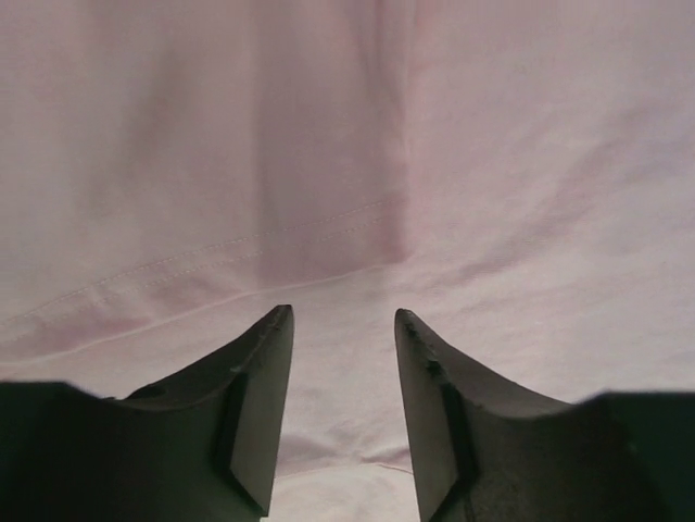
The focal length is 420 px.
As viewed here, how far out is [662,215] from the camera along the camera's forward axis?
18.2 centimetres

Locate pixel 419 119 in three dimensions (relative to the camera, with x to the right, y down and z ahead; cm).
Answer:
(2.5, -5.1, 14.9)

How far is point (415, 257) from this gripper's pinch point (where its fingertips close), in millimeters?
44

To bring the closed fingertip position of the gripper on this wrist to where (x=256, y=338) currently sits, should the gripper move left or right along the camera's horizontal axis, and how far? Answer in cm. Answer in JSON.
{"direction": "left", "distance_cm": 2.2}

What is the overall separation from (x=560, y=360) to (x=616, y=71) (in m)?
0.133

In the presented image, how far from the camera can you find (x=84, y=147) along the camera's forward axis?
13.8 centimetres

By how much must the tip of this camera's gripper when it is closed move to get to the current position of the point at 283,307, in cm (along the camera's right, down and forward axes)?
(-2.0, -0.5, -0.5)

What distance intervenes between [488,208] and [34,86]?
0.525ft

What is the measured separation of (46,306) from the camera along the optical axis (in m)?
0.160

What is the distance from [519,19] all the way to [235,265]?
132mm

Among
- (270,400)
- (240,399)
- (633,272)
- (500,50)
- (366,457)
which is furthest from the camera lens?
(366,457)

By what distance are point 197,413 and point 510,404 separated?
0.049 metres

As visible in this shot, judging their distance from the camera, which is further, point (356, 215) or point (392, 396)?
point (392, 396)

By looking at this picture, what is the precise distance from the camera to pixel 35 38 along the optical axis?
12.4cm

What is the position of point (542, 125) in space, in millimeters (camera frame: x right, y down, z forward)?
(72, -52, 156)

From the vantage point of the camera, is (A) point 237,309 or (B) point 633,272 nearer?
(A) point 237,309

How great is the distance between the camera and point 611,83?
0.501 ft

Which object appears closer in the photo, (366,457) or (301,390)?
(301,390)

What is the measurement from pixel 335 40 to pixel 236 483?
127 mm

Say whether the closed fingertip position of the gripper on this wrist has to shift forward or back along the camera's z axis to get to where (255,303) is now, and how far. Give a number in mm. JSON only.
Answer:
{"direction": "forward", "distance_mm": 23}

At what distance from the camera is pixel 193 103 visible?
0.450 feet

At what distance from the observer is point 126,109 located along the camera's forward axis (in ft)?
0.443

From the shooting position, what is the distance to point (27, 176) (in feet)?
0.458

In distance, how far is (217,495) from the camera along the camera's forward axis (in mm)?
73

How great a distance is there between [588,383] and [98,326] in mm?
236

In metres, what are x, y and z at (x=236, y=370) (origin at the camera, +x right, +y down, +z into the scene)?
(-0.024, 0.022, 0.088)

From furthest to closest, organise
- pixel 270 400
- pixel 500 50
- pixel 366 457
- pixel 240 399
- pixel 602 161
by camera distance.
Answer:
pixel 366 457
pixel 602 161
pixel 500 50
pixel 270 400
pixel 240 399
